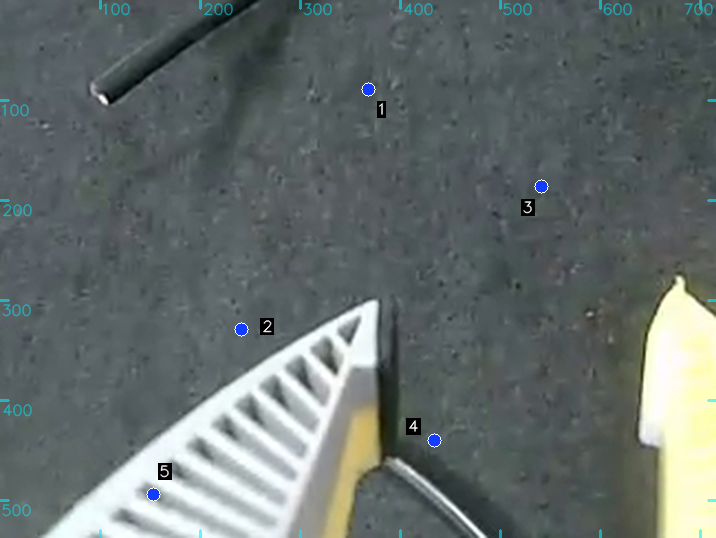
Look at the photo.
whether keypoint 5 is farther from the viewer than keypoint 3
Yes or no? no
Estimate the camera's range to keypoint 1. 18.8 centimetres
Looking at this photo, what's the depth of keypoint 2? 18.5 centimetres
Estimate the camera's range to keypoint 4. 16.7 centimetres
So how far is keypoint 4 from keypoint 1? 6.6 centimetres
